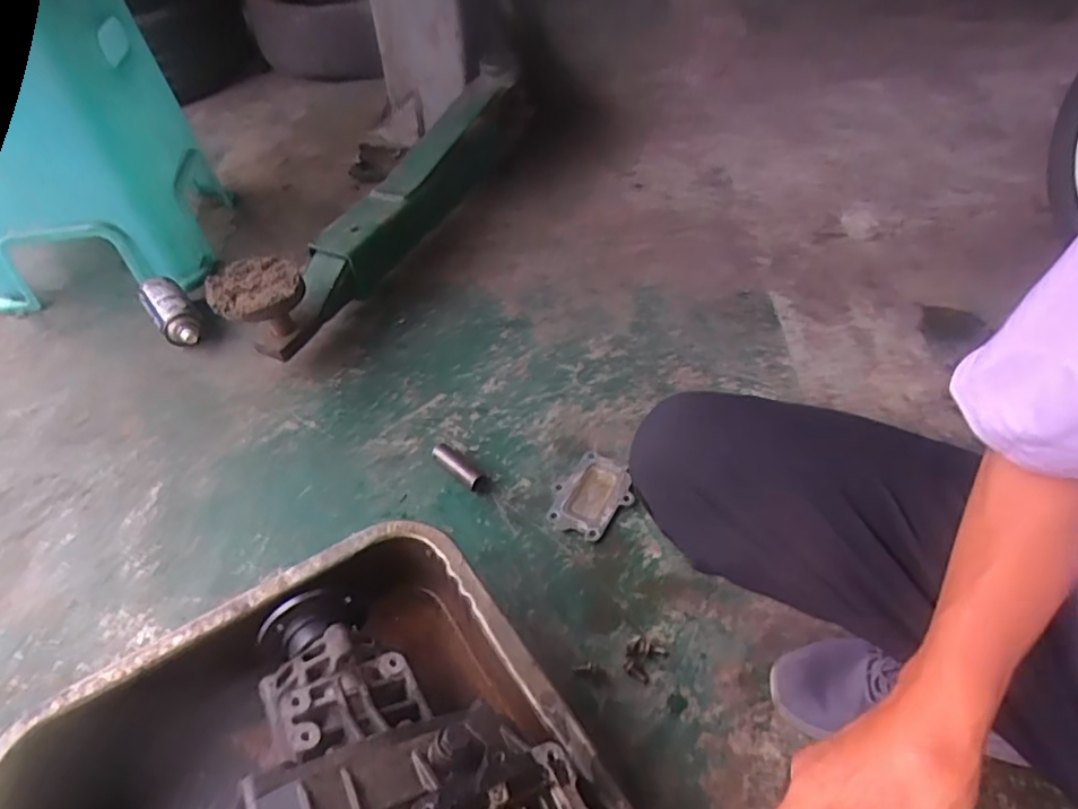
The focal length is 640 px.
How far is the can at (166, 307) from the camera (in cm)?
103.8
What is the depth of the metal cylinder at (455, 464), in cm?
84.9
